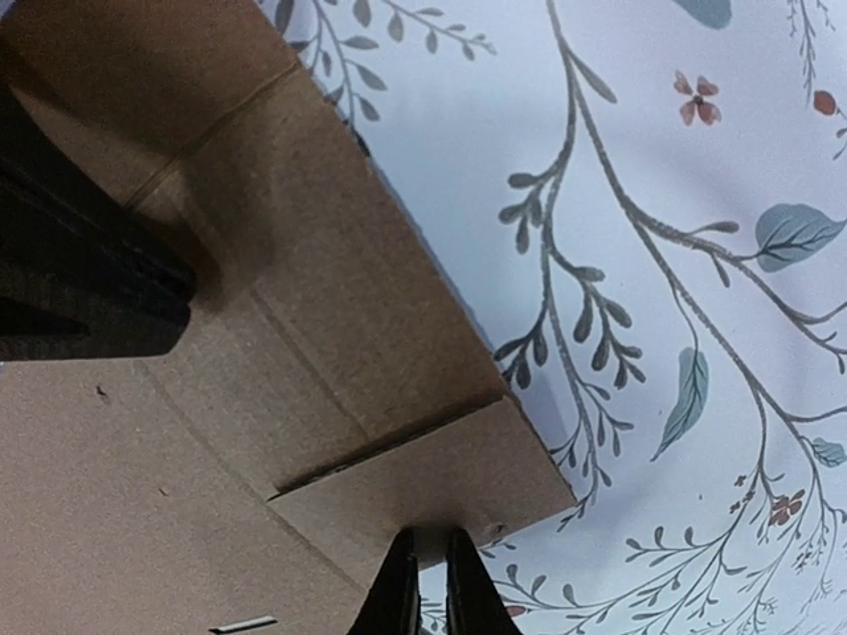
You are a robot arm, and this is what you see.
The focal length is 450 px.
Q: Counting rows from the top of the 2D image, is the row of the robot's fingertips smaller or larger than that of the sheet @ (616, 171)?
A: Larger.
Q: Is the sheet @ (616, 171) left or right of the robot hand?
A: Right.
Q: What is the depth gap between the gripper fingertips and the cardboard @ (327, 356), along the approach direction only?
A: ~0.6 centimetres.
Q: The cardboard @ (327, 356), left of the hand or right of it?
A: Left.
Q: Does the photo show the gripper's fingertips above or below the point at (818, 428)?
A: Below.
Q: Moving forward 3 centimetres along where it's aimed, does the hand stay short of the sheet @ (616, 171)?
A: No.
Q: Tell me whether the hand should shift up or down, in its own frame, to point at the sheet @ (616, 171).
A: Up.
